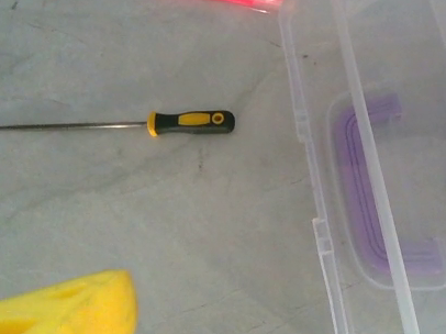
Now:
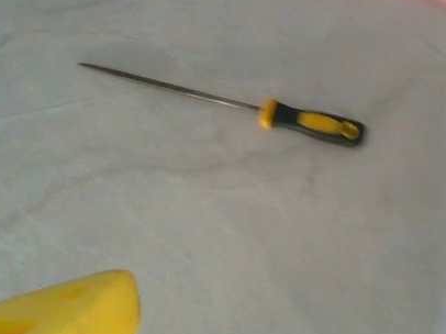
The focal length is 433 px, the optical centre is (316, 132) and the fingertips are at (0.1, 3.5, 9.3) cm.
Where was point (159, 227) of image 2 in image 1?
[84, 236]
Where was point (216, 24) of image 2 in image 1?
[98, 71]
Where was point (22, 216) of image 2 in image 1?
out of view
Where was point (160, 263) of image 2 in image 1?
[91, 264]
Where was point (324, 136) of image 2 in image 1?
[201, 129]
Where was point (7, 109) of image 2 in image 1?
out of view
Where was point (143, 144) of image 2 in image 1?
[57, 176]
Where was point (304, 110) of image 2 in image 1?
[181, 113]
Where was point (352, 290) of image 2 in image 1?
[253, 241]
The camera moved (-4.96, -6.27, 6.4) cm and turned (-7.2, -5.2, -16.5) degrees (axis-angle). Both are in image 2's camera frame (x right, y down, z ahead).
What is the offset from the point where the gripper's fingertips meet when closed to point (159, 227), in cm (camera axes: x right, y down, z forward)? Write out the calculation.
Match in image 1: (84, 236)
Lens distortion: small
Without the rotation = (84, 236) rotated by (7.2, 5.2, 16.5) degrees = (123, 117)
Shift in y = 117 - 227 = -110 px
Pixels from centre = 117 - 132 = -15 px
Depth = (focal length * move down - pixels from centre * move ahead) / shift = (433 * (-6.27) - (-15) * 6.4) / (-110) = (-2714.91 - (-96)) / (-110) = -2618.91 / (-110) = 23.8 cm
Right of the camera = (x - centre x) * depth / focal length = (159 - 316) * 23.8 / 433 = -8.6 cm
Down from the camera = (y - centre y) * depth / focal length = (227 - 132) * 23.8 / 433 = 5.2 cm
From the fingertips = (right, down, depth) - fingertips = (-8.6, 5.2, 23.8) - (0.1, 3.5, 9.3) = (-8.7, 1.7, 14.5) cm
Between the fingers? no
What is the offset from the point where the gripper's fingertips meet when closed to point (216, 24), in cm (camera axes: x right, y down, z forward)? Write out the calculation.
Match in image 1: (98, 71)
Lens distortion: small
Without the rotation = (98, 71) rotated by (7.2, 5.2, 16.5) degrees = (172, -36)
Shift in y = -36 - 24 = -60 px
Pixels from centre = -36 - 132 = -168 px
Depth = (focal length * move down - pixels from centre * move ahead) / shift = (433 * (-6.27) - (-168) * 6.4) / (-60) = (-2714.91 - (-1075.2)) / (-60) = -1639.71 / (-60) = 27.3 cm
Right of the camera = (x - centre x) * depth / focal length = (216 - 316) * 27.3 / 433 = -6.3 cm
Down from the camera = (y - centre y) * depth / focal length = (24 - 132) * 27.3 / 433 = -6.8 cm
From the fingertips = (right, down, depth) - fingertips = (-6.3, -6.8, 27.3) - (0.1, 3.5, 9.3) = (-6.4, -10.3, 18.0) cm
Between the fingers? no
